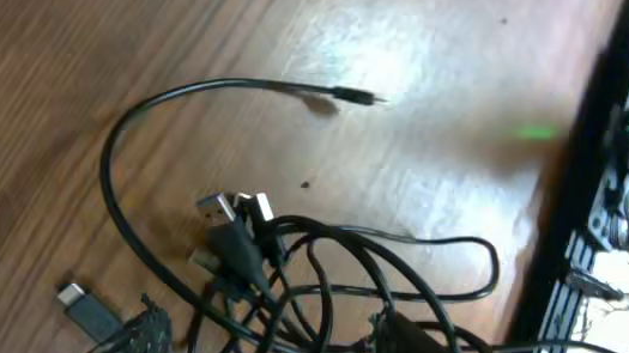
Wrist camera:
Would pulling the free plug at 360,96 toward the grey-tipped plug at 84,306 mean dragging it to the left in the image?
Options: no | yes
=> yes
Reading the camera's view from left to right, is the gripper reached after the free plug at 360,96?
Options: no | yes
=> no
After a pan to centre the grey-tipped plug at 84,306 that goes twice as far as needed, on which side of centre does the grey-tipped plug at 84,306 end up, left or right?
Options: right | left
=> right
